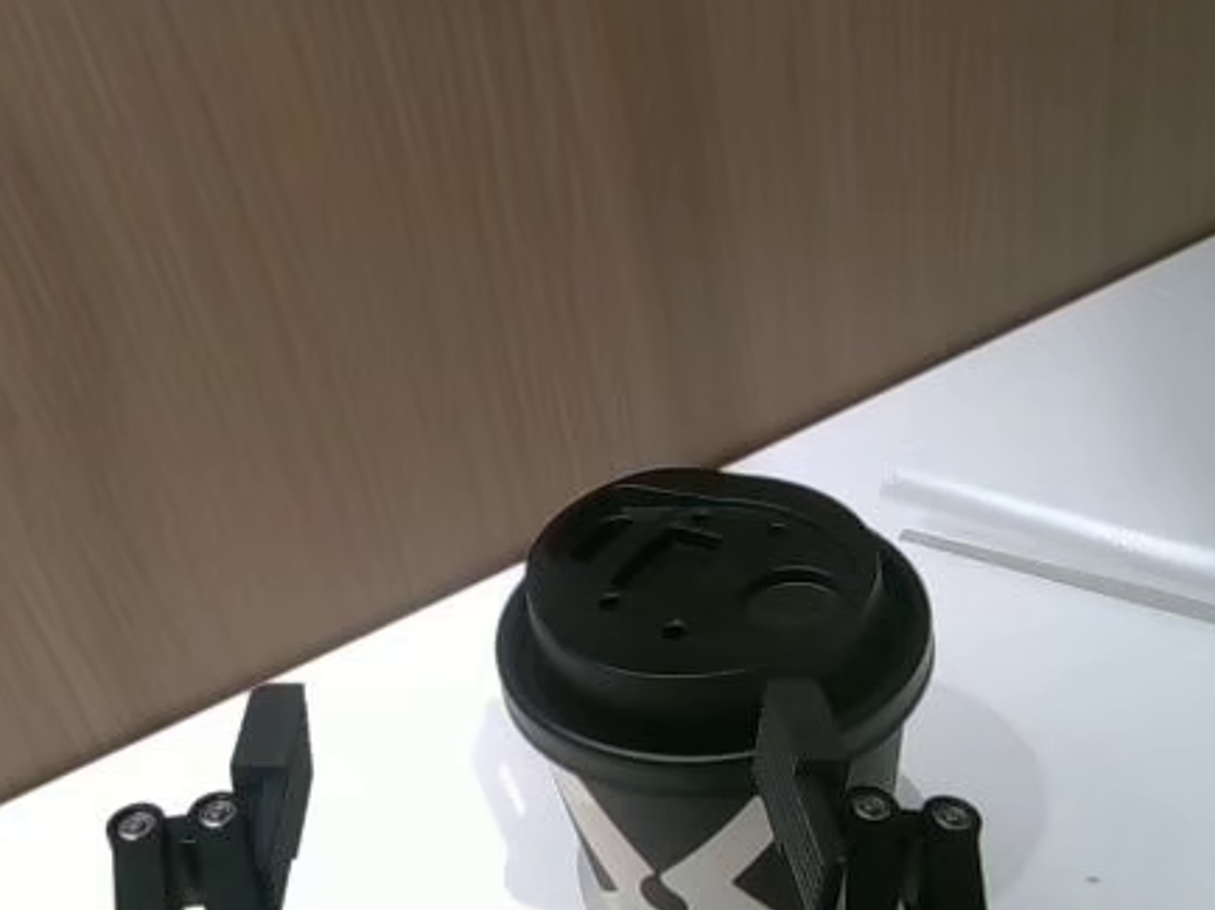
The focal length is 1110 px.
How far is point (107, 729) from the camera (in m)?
0.397
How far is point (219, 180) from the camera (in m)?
0.312
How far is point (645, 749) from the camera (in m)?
0.190
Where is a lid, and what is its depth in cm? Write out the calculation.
Location: (681, 589)
Edges: (506, 616), (930, 643)
Span in the image = √((930 - 506)² + (643 - 616)²) = 425 px
Actual span ≈ 8.0 cm
Distance = focal length × actual span / span in the image = 1110 × 8.0 / 425 = 20.9 cm
